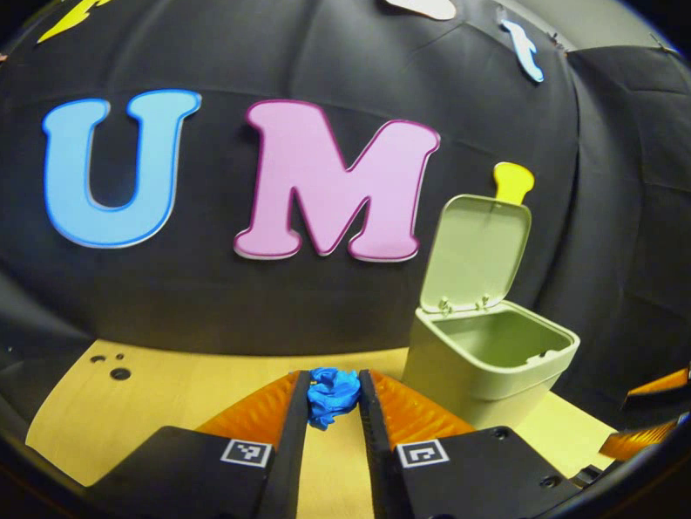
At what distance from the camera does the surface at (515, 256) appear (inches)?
17.3
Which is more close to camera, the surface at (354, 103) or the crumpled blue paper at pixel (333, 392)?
crumpled blue paper at pixel (333, 392)
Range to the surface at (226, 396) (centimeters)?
46.6
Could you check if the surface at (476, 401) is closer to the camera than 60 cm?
yes
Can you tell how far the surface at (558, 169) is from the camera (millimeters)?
669
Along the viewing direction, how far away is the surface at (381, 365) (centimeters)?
63.1
